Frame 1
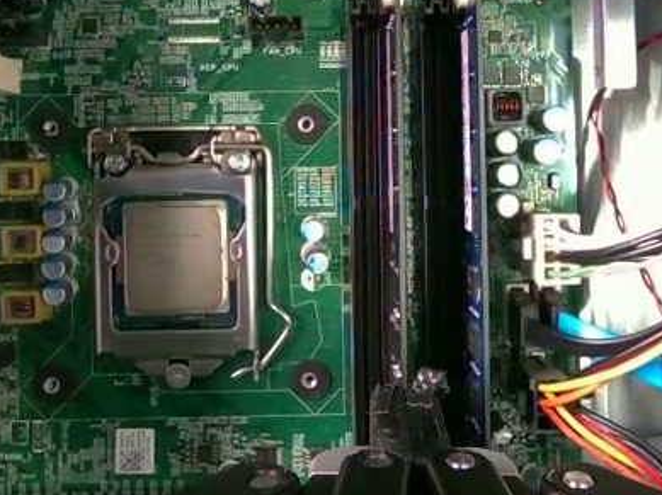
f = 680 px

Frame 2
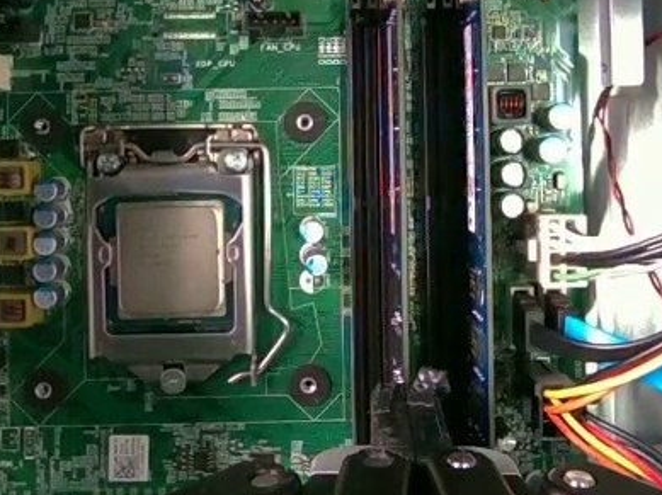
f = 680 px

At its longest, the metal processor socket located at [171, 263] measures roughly 7 cm.
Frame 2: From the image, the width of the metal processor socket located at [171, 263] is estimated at 5 cm.
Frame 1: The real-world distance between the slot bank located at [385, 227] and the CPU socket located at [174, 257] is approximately 6 cm.
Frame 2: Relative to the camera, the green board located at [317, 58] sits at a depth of 20 cm.
